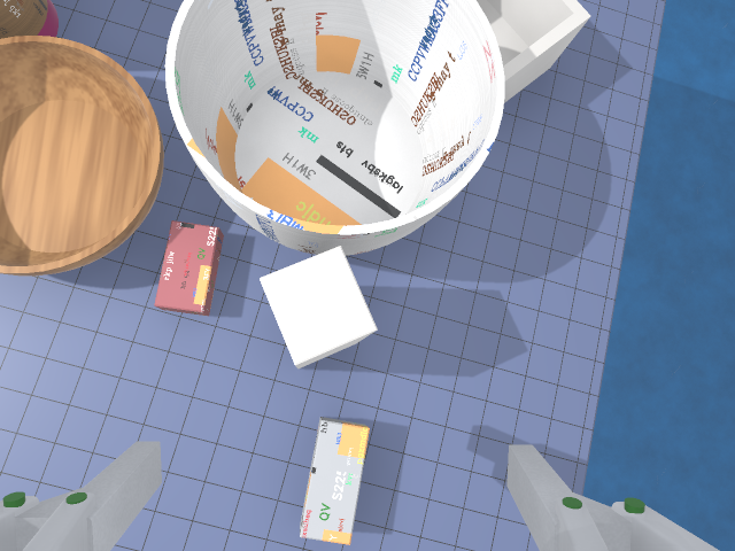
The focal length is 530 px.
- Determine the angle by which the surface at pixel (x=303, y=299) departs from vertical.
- 90 deg
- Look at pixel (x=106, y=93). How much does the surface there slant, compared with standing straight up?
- 36 deg
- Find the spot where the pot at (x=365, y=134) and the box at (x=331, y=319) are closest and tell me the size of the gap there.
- 0.005 m
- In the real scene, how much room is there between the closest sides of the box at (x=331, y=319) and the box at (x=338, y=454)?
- 0.031 m
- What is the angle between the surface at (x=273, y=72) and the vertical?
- 15 deg
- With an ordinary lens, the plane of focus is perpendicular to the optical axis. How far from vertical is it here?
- 77 deg
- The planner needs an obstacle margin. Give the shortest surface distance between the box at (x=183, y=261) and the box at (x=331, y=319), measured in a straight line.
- 0.036 m
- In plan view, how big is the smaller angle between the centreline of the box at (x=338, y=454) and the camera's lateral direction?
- 80 deg
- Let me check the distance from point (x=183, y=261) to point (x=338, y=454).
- 0.138 m
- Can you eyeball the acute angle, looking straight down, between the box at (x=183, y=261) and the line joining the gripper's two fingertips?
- 83 deg
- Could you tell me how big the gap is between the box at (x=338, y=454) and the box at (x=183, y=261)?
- 0.089 m
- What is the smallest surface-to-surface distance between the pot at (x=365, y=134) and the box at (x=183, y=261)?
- 0.015 m
